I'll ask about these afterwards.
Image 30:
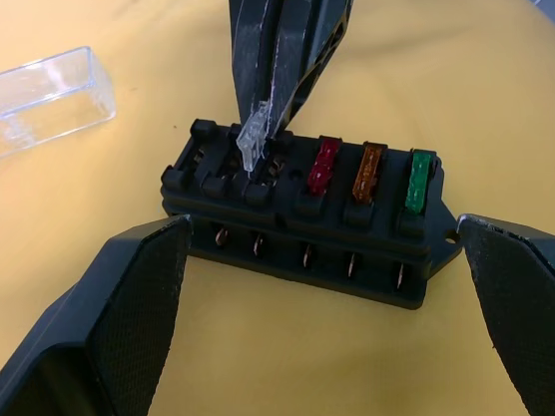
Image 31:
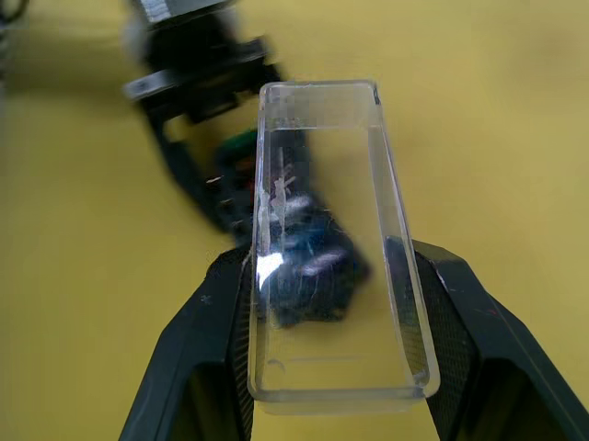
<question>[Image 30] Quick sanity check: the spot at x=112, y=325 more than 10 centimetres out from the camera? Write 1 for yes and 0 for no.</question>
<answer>0</answer>
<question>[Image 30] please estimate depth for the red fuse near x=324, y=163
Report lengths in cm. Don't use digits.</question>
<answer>Thirteen centimetres</answer>
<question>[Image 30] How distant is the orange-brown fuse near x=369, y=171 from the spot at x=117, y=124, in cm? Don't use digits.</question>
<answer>Fourteen centimetres</answer>
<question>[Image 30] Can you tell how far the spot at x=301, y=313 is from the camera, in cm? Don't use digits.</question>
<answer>Fourteen centimetres</answer>
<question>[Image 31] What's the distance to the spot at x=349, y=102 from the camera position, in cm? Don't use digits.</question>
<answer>Eleven centimetres</answer>
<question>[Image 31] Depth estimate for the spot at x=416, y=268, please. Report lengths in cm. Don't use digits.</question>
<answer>Eight centimetres</answer>
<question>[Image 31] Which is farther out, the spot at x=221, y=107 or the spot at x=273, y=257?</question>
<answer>The spot at x=221, y=107</answer>
